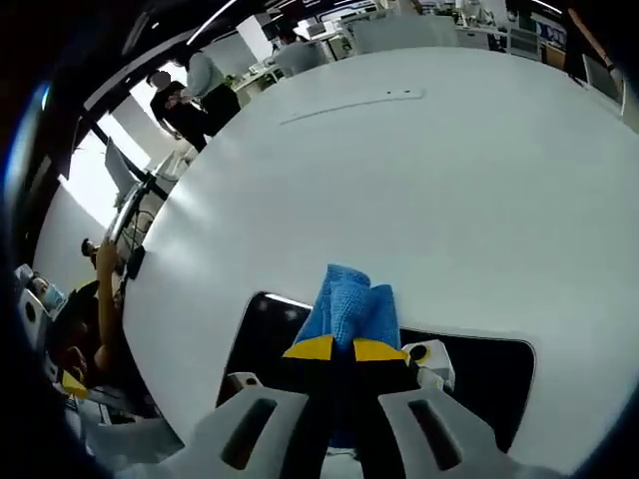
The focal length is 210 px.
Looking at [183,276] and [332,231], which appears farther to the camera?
[183,276]

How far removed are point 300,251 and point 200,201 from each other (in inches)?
11.67

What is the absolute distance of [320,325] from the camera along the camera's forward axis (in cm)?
11.3

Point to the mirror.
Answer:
(479, 374)

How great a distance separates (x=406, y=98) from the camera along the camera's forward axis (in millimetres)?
268

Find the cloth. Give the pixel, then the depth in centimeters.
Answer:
(347, 304), 10.6 centimeters

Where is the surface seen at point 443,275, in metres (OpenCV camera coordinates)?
(0.079, 0.023, 0.129)

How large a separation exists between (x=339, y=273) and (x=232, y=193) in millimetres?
255

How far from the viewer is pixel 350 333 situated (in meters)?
0.10

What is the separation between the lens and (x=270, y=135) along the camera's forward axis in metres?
0.37

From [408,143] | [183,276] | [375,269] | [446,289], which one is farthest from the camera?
[183,276]

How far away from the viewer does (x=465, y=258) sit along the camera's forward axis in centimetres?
12.8

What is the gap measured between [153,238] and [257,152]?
15.55 inches

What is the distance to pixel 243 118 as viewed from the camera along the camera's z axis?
1.938 feet

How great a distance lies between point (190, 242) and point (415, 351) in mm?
341

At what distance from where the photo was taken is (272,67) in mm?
2751

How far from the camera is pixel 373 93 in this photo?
0.31 meters

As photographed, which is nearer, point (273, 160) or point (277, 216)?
point (277, 216)

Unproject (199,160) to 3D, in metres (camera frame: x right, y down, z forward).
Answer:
(-0.432, -0.275, 0.559)
